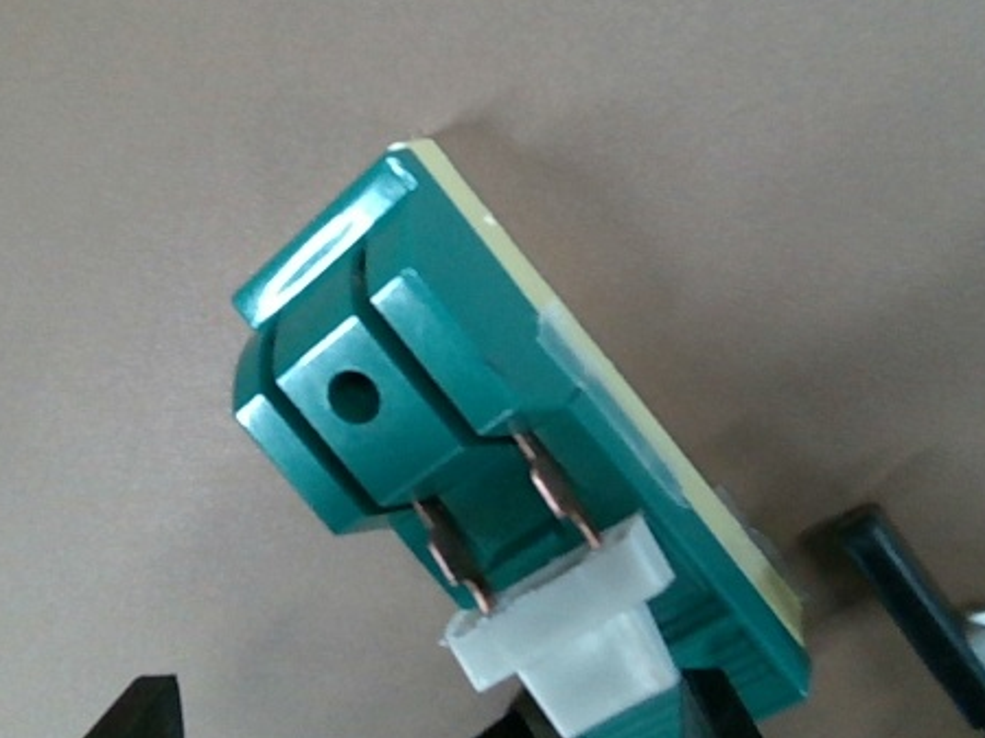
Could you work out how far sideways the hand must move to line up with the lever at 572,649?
About 2.4 centimeters right.
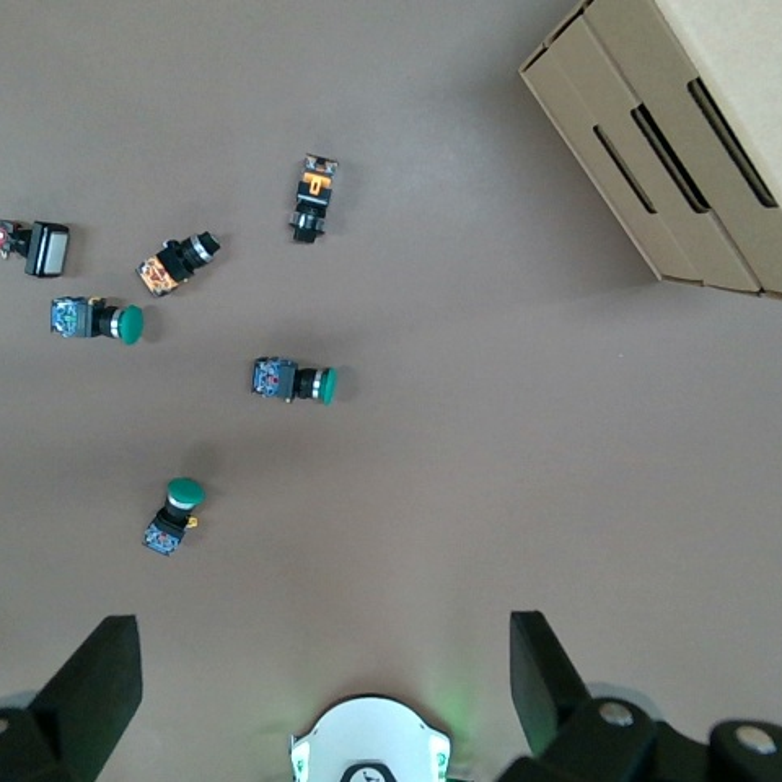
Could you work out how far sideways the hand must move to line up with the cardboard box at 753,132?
About 22.7 centimeters right.
